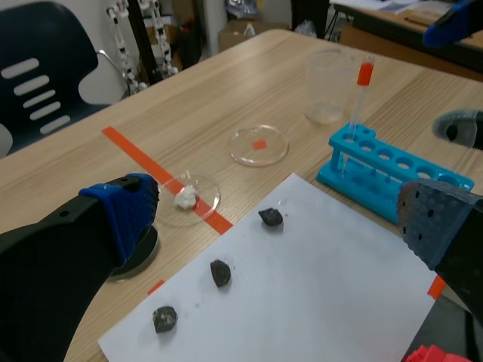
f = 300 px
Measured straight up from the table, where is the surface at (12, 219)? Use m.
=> about 0.000m
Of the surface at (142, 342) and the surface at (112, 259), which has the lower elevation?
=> the surface at (142, 342)
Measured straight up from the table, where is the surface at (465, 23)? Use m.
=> about 0.199m
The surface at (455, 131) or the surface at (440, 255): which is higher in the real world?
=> the surface at (440, 255)
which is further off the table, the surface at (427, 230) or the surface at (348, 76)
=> the surface at (427, 230)
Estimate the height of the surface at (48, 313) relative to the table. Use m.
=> about 0.229m
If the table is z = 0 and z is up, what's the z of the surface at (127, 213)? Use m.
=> about 0.220m
